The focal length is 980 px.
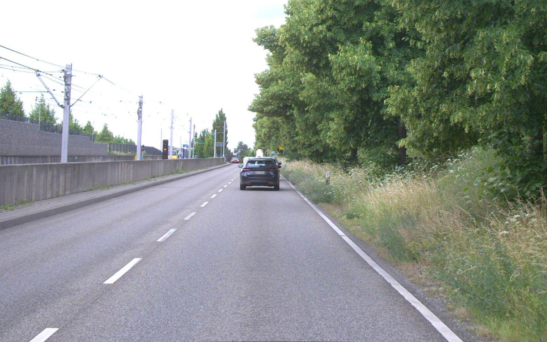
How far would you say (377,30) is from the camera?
27209mm

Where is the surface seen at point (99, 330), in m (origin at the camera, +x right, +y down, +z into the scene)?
(-1.51, 1.41, 8.54)

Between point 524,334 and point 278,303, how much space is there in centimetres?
289

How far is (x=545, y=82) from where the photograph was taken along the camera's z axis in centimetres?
1203

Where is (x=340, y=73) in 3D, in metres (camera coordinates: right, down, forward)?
(1.94, -2.65, 27.68)

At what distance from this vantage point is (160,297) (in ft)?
34.9

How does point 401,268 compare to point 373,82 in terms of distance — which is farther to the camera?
point 373,82

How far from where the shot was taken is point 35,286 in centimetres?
1132

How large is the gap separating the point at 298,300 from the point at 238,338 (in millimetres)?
2273

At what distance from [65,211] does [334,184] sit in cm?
1095

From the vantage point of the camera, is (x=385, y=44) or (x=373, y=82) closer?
(x=373, y=82)

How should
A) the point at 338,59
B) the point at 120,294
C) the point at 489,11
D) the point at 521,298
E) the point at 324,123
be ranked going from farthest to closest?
1. the point at 324,123
2. the point at 338,59
3. the point at 489,11
4. the point at 120,294
5. the point at 521,298

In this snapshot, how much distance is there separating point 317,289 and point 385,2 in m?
17.5

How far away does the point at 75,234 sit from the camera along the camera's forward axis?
18902 millimetres

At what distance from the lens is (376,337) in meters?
8.30

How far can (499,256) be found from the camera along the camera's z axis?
9584 millimetres

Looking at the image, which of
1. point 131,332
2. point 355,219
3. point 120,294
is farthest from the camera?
point 355,219

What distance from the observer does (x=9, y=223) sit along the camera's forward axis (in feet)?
64.8

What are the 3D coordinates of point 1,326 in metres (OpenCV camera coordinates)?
(-2.40, 1.41, 8.69)

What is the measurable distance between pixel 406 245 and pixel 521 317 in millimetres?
5474

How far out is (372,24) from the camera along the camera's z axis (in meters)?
28.0

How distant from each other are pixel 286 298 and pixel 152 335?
2.58 metres

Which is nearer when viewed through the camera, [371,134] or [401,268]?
[401,268]
